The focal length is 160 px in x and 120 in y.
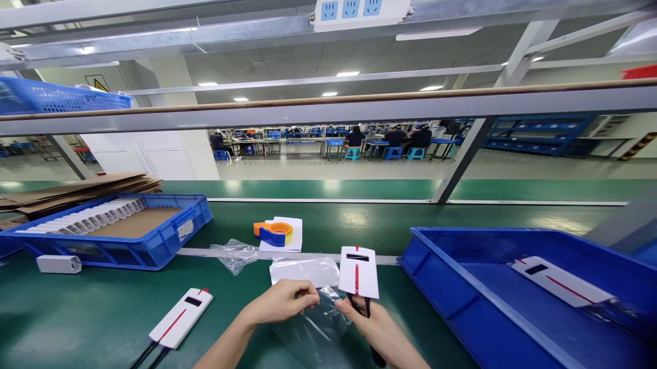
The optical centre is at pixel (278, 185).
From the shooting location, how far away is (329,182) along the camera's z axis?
5359 mm

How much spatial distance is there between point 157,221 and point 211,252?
317 millimetres

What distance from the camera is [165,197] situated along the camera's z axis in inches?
29.85

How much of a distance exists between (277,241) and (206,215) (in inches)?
14.61

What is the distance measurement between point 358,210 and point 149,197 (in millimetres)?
1105

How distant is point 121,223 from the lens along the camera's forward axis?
65.3 cm

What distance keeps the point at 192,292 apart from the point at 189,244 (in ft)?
1.17

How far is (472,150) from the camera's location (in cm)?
71.0

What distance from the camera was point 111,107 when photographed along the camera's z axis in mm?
535

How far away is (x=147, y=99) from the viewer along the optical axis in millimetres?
1612

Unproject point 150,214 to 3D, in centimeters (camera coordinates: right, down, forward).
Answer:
(-58.0, 17.7, 73.9)

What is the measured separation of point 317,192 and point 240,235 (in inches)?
180.55

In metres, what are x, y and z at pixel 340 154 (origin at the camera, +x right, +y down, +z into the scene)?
(1.900, -1.226, 4.944)

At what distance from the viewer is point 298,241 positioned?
600 mm

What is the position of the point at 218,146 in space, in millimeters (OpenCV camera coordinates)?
(-1906, -1667, 5250)

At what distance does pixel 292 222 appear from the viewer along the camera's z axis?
69.9 cm

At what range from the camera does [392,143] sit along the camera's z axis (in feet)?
15.16

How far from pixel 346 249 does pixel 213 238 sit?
25.88 inches
